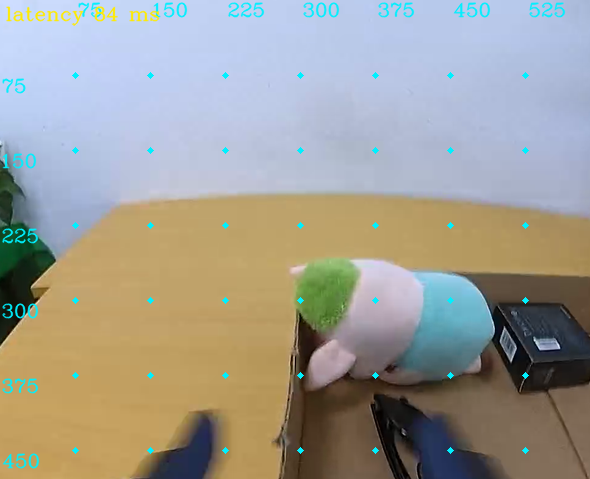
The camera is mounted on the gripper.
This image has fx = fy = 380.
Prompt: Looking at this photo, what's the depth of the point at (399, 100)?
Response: 77.9 centimetres

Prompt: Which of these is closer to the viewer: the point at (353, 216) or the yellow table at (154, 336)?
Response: The yellow table at (154, 336)

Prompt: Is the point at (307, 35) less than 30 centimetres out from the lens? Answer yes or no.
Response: No

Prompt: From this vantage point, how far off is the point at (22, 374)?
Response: 34.2 centimetres

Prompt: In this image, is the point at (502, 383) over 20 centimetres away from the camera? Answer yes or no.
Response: Yes

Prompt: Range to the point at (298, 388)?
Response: 25.7 centimetres

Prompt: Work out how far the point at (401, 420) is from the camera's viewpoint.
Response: 25.7 centimetres

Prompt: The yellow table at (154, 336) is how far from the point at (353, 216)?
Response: 45.8 centimetres

